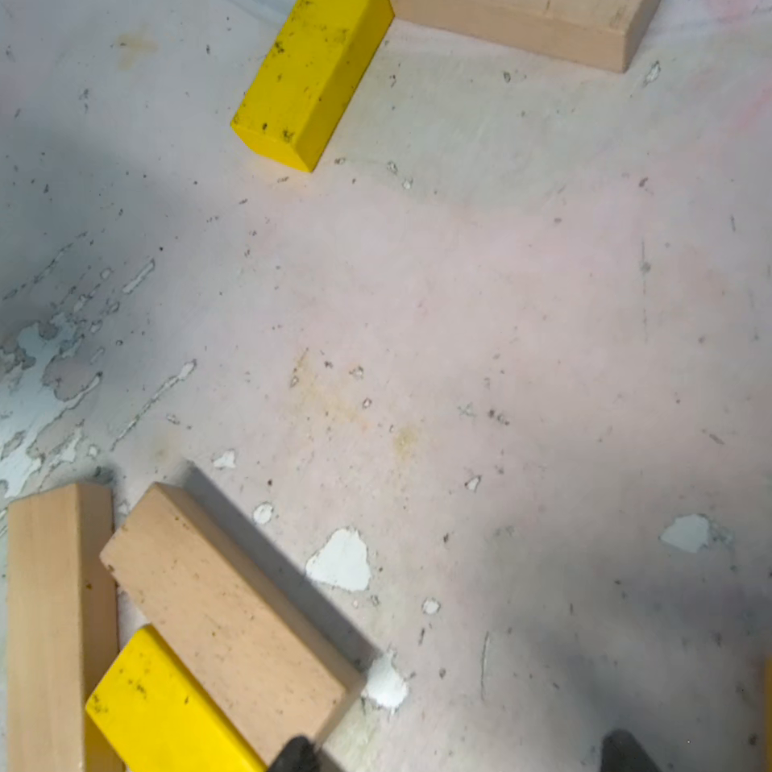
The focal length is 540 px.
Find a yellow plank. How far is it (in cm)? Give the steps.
Location: (338, 21)
Edge pixels: (283, 27), (364, 69)
Size in the image = sqrt((364 - 283)**2 + (69 - 27)**2) = 91 px
Actual size ~ 3.3 cm
Depth = focal length * actual size / size in the image = 540 * 3.3 / 91 = 19.6 cm
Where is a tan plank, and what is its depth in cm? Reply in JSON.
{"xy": [64, 642], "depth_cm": 17.3}
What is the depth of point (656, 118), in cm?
17.2
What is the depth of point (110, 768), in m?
0.17
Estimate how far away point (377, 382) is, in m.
0.18
